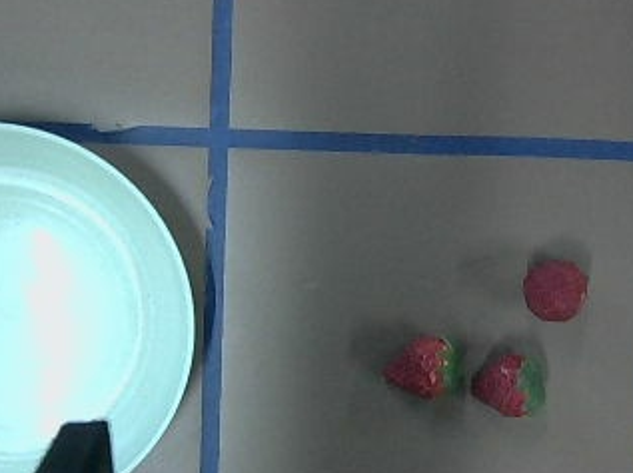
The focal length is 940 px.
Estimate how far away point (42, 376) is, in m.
0.477
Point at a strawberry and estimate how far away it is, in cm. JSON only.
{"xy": [424, 368], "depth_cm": 45.8}
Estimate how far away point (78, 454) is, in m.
0.134
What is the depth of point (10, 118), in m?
0.463
